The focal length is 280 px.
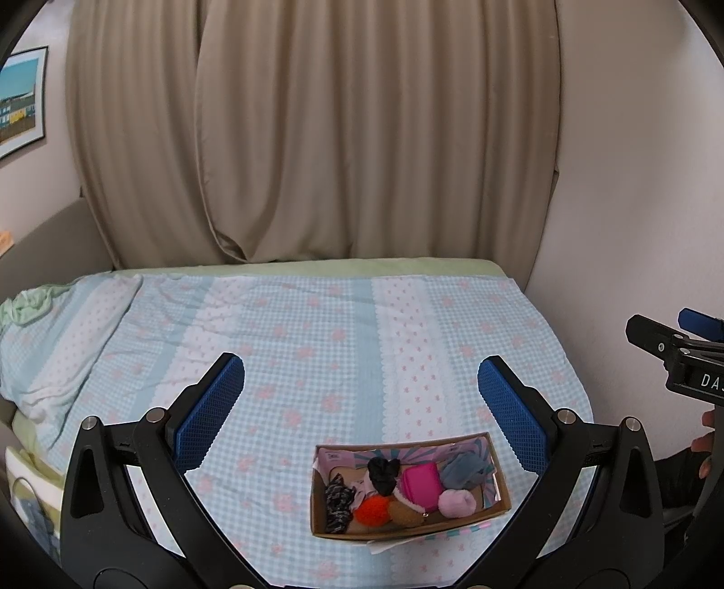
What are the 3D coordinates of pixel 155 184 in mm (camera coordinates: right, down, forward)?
(-856, -387, 870)

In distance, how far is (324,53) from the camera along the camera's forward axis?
2.225ft

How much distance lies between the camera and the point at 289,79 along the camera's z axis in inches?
28.65

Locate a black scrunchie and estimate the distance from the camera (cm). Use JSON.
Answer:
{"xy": [383, 471], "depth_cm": 39.6}

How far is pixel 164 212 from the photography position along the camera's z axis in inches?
37.12

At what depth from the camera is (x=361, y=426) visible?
54.5 cm

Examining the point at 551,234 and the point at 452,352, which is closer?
the point at 452,352

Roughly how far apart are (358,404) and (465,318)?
42.6 cm

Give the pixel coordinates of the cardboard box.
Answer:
(496, 508)

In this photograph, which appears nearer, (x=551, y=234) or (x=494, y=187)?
(x=551, y=234)

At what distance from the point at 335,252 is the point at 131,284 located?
0.926 meters

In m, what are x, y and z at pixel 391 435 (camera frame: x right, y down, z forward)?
(0.062, 0.336, 0.527)

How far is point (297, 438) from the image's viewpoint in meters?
0.514

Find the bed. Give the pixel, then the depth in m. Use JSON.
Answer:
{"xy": [317, 345], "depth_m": 0.737}

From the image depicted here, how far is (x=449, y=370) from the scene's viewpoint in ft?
2.171

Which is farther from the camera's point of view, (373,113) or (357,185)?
(357,185)

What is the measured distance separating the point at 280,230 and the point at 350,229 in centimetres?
27.9

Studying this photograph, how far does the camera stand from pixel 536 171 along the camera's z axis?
0.854 metres

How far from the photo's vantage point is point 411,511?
0.329 metres

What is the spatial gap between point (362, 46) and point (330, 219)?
659 millimetres
